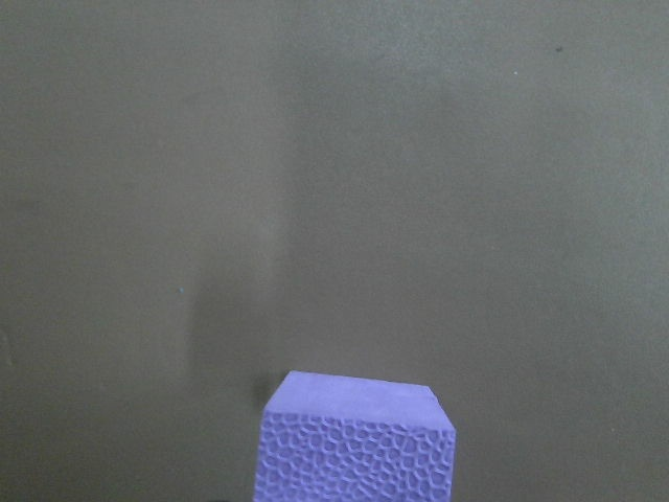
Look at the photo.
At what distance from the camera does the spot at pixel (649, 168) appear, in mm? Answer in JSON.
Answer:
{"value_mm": 210}
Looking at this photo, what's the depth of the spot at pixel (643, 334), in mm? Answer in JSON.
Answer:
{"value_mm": 207}
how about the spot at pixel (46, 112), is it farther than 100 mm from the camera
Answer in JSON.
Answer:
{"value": true}
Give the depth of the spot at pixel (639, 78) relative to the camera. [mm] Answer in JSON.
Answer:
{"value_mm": 212}
